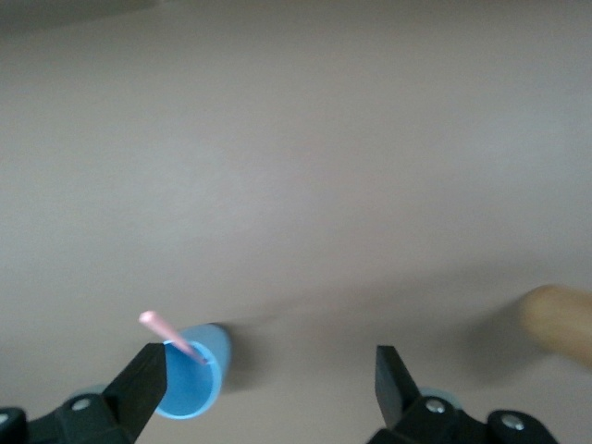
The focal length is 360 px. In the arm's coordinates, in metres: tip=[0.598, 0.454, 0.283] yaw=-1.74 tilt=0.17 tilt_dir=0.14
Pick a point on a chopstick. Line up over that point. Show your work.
Chopstick: pixel (171, 335)
Spot straight below the gripper: (300, 281)
Gap right in the image: about -0.110 m
Gap up in the image: about -0.032 m
Image right, in the arm's axes = (cos(yaw), sin(yaw)) = (cos(-1.74), sin(-1.74)) = (-0.168, -0.986)
Image up, in the arm's axes = (-sin(yaw), cos(yaw)) = (0.986, -0.168)
Move = gap right * image right + gap up * image up = -0.110 * (-0.168, -0.986) + (-0.032) * (0.986, -0.168) = (-0.013, 0.114) m
Target = tip + move = (0.598, 0.454) + (-0.013, 0.114) = (0.585, 0.568) m
Distance to move = sqrt((-0.013)^2 + 0.114^2) = 0.115 m
Lined up before the move (within 0.02 m)? 0.115 >= 0.02, so no
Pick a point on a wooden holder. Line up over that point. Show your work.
Wooden holder: pixel (557, 319)
Spot straight below the gripper: (300, 281)
Gap right in the image: about 0.279 m
Gap up in the image: about -0.038 m
Image right, in the arm's axes = (cos(yaw), sin(yaw)) = (cos(-1.74), sin(-1.74)) = (-0.168, -0.986)
Image up, in the arm's axes = (-sin(yaw), cos(yaw)) = (0.986, -0.168)
Move = gap right * image right + gap up * image up = 0.279 * (-0.168, -0.986) + (-0.038) * (0.986, -0.168) = (-0.084, -0.269) m
Target = tip + move = (0.598, 0.454) + (-0.084, -0.269) = (0.514, 0.185) m
Distance to move = sqrt((-0.084)^2 + (-0.269)^2) = 0.282 m
Lined up before the move (within 0.02 m)? 0.282 >= 0.02, so no
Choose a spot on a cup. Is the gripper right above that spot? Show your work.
Cup: pixel (192, 385)
Spot straight below the gripper: (300, 281)
Gap right in the image: about -0.119 m
Gap up in the image: about -0.108 m
Image right, in the arm's axes = (cos(yaw), sin(yaw)) = (cos(-1.74), sin(-1.74)) = (-0.168, -0.986)
Image up, in the arm's axes = (-sin(yaw), cos(yaw)) = (0.986, -0.168)
Move = gap right * image right + gap up * image up = -0.119 * (-0.168, -0.986) + (-0.108) * (0.986, -0.168) = (-0.086, 0.135) m
Target = tip + move = (0.598, 0.454) + (-0.086, 0.135) = (0.512, 0.589) m
Distance to move = sqrt((-0.086)^2 + 0.135^2) = 0.160 m
Lined up (within 0.02 m)? 0.160 >= 0.02, so no
